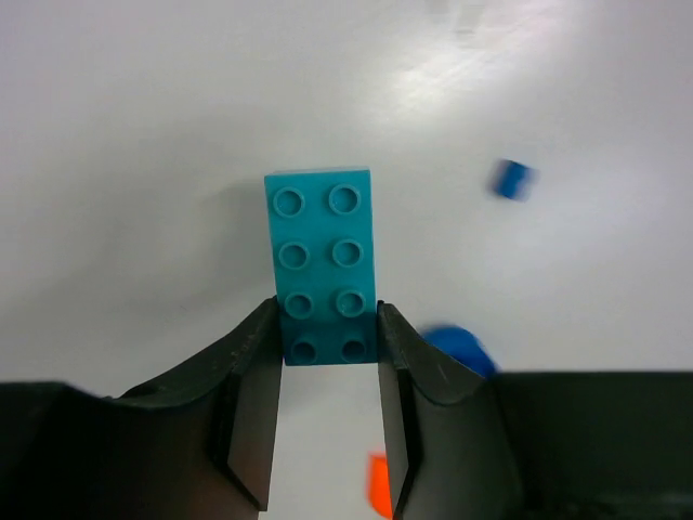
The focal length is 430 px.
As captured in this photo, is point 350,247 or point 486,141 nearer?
point 350,247

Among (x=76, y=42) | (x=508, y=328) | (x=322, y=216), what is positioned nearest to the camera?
(x=322, y=216)

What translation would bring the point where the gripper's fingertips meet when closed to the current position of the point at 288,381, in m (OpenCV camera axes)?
(-0.025, 0.043, 0.065)

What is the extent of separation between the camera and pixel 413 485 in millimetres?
74

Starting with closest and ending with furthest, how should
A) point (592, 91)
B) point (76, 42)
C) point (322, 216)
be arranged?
point (322, 216), point (76, 42), point (592, 91)

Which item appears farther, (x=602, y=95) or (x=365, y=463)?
(x=365, y=463)

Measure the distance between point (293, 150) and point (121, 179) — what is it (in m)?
0.074

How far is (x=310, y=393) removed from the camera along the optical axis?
21.8 centimetres

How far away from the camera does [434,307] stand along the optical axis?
21.2cm

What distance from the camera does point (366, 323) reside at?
0.446 ft

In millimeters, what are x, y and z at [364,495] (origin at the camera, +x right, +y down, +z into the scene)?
(8, 134, 240)

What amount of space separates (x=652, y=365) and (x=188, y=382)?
25.9 cm

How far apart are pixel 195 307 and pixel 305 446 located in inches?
3.80

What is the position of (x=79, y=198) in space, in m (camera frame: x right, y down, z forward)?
(-0.116, -0.026, 0.179)

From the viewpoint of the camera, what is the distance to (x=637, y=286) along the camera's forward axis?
22.2 centimetres

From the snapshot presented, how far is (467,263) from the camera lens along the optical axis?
0.681 ft

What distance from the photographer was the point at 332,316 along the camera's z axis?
135mm

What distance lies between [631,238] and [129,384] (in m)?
0.261

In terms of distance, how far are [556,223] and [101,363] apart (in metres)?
0.230

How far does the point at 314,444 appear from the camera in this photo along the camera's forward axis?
0.227 m

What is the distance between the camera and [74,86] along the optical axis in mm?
167

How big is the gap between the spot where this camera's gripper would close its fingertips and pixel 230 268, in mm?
68

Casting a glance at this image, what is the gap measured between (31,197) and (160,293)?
6.5 cm

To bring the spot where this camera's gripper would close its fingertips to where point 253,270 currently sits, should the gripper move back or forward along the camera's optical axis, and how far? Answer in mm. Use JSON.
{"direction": "forward", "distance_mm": 47}

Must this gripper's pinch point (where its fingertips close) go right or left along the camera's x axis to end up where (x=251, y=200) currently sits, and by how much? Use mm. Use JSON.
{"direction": "left", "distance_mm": 37}

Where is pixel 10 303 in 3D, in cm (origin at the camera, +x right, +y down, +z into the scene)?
(-15.2, 1.9, 18.8)

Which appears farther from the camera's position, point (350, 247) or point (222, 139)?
point (222, 139)
